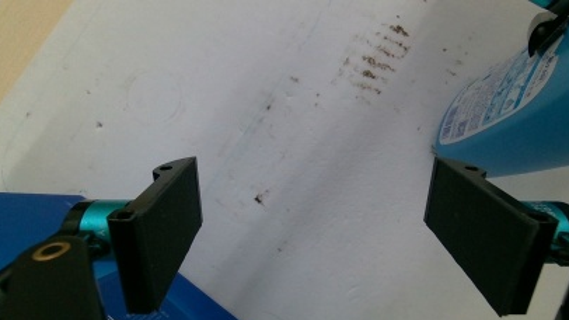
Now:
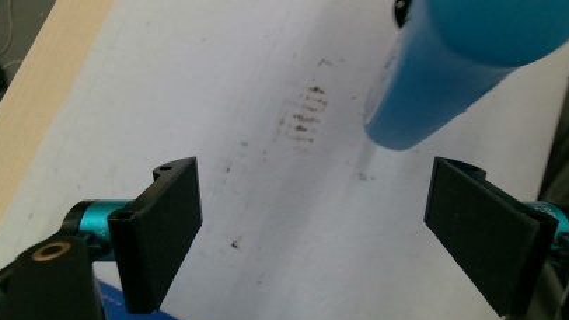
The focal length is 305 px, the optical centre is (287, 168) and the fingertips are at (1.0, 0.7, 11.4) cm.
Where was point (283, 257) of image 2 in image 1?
[314, 226]
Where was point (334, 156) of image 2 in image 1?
[403, 117]
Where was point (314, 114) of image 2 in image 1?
[390, 60]
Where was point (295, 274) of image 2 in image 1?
[324, 249]
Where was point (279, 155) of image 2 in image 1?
[335, 102]
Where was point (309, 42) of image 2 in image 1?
out of view
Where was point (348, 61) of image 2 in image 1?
[448, 1]
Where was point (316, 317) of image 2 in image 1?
[338, 305]
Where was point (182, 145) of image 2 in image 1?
[217, 66]
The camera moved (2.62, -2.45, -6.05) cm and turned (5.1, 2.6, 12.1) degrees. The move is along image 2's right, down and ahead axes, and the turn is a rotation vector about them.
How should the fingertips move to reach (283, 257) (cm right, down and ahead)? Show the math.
Same point in image 1: (314, 226)
Lens distortion: small
Without the rotation = (314, 226) rotated by (-5.1, -2.6, -12.1) degrees = (315, 249)
Parallax in x = 315 - 283 = 32 px
Pixels from centre = 315 - 287 = 28 px
Depth = (focal length · move right - pixels from centre · move ahead) / parallax = (305 · 2.62 - 28 · (-6.05)) / 32 = (799.1 - (-169.4)) / 32 = 968.5 / 32 = 30.3 cm
Right of the camera = (x - centre x) · depth / focal length = (283 - 287) · 30.3 / 305 = -0.4 cm
Down from the camera = (y - centre y) · depth / focal length = (257 - 168) · 30.3 / 305 = 8.8 cm
Offset = (right, down, depth) - fingertips = (-0.4, 8.8, 30.3) - (1.0, 0.7, 11.4) = (-1.4, 8.1, 18.9) cm
If I closed now, would that point be between the fingertips? no
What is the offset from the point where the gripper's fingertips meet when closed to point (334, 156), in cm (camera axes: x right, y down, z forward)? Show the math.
Same point in image 1: (403, 117)
Lens distortion: small
Without the rotation = (403, 117) rotated by (-5.1, -2.6, -12.1) degrees = (376, 124)
Parallax in x = 376 - 334 = 42 px
Pixels from centre = 376 - 287 = 89 px
Depth = (focal length · move right - pixels from centre · move ahead) / parallax = (305 · 2.62 - 89 · (-6.05)) / 42 = (799.1 - (-538.45)) / 42 = 1337.55 / 42 = 31.8 cm
Right of the camera = (x - centre x) · depth / focal length = (334 - 287) · 31.8 / 305 = 4.9 cm
Down from the camera = (y - centre y) · depth / focal length = (156 - 168) · 31.8 / 305 = -1.3 cm
Offset = (right, down, depth) - fingertips = (4.9, -1.3, 31.8) - (1.0, 0.7, 11.4) = (3.9, -2.0, 20.4) cm
If I closed now, would that point be between the fingertips? no
